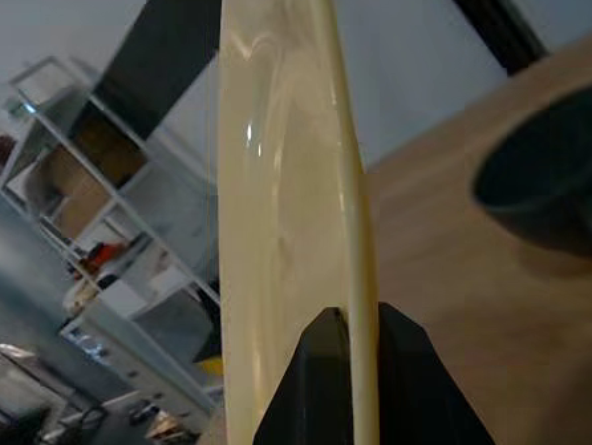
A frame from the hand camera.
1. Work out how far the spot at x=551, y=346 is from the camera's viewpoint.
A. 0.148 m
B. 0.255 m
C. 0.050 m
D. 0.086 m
B.
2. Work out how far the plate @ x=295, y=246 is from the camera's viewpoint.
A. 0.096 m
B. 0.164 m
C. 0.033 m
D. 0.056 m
B.
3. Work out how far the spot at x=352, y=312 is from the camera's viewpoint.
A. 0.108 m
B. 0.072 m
B.
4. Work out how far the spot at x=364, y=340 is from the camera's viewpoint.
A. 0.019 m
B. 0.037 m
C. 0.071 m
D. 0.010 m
C.
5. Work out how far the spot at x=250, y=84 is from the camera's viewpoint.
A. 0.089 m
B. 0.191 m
B.
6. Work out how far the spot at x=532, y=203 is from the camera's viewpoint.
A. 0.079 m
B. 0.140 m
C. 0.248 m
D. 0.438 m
C.
